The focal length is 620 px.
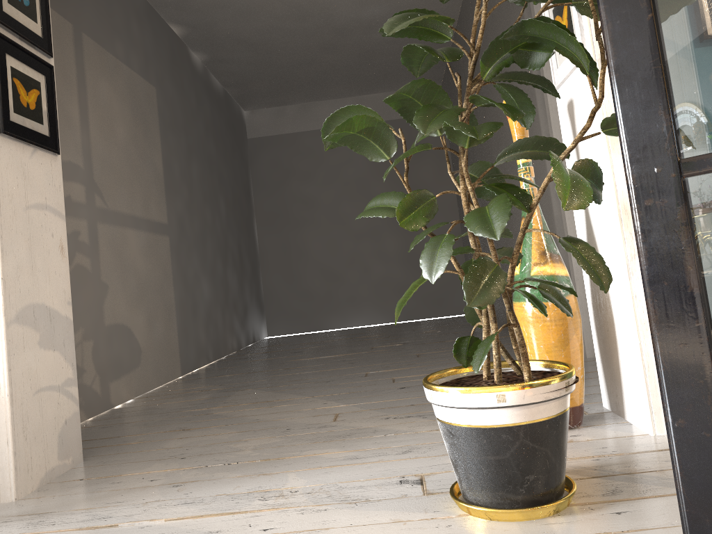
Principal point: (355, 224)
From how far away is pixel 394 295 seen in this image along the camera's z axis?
788 centimetres

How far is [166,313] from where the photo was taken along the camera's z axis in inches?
179

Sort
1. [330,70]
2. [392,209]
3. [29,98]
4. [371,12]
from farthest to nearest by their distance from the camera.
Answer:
[330,70], [371,12], [29,98], [392,209]

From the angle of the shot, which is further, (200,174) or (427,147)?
(200,174)

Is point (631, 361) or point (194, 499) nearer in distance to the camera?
point (194, 499)

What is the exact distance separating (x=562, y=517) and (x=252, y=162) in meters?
7.21

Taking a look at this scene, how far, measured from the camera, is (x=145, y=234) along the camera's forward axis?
4.33 meters

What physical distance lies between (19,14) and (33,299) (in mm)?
1037

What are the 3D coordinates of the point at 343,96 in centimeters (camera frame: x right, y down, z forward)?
(-16, -169, 811)

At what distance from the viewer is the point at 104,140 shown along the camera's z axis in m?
3.86

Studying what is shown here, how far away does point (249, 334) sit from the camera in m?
7.00

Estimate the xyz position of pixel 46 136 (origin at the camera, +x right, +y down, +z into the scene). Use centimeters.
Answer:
(-117, -33, 233)

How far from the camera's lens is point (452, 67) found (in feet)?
22.5

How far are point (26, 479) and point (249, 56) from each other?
508cm

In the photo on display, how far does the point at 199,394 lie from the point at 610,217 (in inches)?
105

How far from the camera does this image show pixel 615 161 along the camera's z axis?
6.20ft

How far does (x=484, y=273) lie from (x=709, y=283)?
1.70 feet

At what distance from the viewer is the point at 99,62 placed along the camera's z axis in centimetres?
392

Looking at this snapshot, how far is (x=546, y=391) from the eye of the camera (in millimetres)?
1314

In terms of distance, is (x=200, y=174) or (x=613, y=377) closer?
(x=613, y=377)

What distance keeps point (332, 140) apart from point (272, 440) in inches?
51.8

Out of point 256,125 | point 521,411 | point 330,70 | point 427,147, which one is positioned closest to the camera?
point 521,411

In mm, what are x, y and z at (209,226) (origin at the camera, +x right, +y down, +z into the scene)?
(-1410, 13, 5925)
